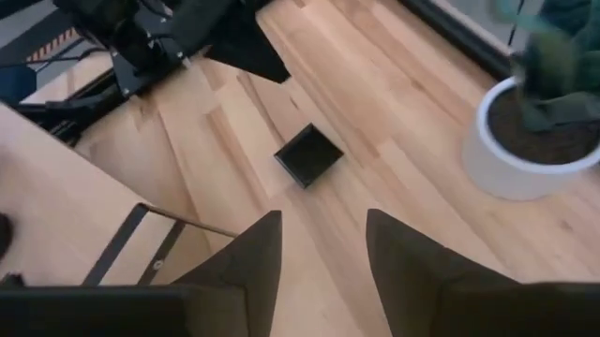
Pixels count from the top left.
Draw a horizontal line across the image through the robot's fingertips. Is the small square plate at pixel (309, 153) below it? no
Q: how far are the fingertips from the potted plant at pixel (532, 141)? 22.9 centimeters
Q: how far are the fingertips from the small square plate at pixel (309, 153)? 25.6 centimeters
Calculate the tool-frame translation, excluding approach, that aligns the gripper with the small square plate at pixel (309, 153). 0.3 centimeters right, 5.2 centimeters down
